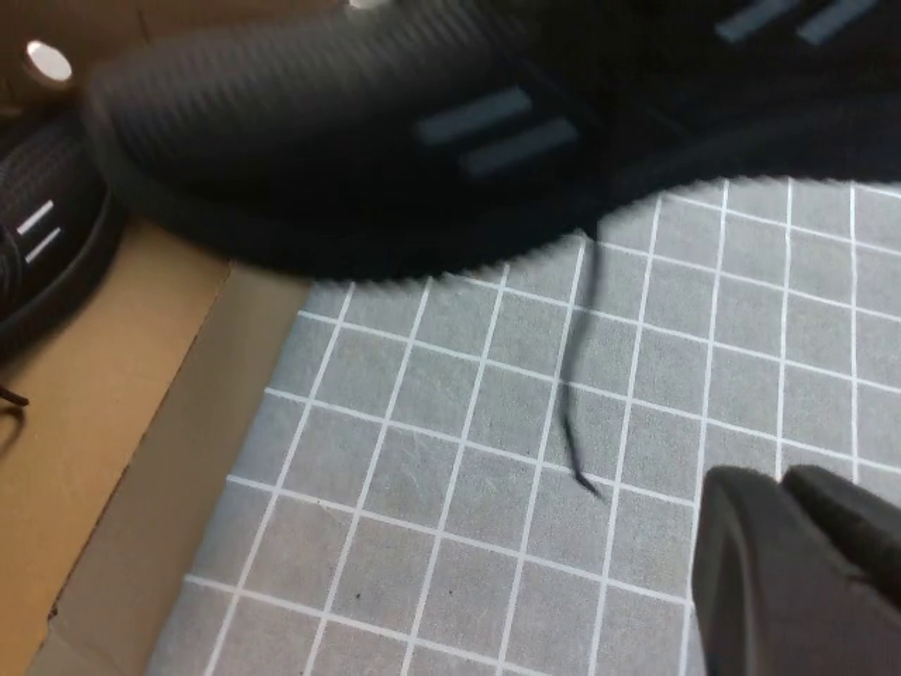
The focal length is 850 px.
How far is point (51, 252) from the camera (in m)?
0.403
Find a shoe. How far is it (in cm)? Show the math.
Pixel: (61, 217)
Endpoints: (62, 111), (62, 318)
Size in pixels = 318 − 111 = 207 px
Actual size ≈ 10.5 cm
Distance = focal length × actual size / size in pixels = 850 × 10.5 / 207 = 43.1 cm
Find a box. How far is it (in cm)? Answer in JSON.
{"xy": [145, 387], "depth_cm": 41.5}
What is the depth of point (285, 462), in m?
0.409
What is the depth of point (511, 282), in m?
0.472
